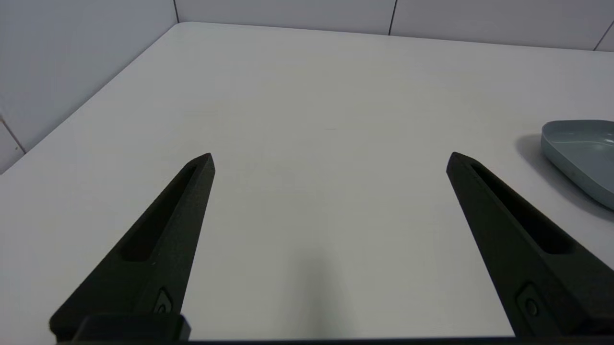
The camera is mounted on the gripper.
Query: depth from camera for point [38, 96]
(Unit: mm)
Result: ~297 millimeters
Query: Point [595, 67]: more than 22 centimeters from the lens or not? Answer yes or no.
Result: Yes
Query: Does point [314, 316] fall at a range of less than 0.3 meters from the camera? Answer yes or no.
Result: Yes
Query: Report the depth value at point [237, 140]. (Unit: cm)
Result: ~31.6 centimeters
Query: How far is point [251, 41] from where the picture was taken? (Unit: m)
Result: ~0.528 meters
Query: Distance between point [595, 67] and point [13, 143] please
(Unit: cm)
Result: ~82.4 centimeters
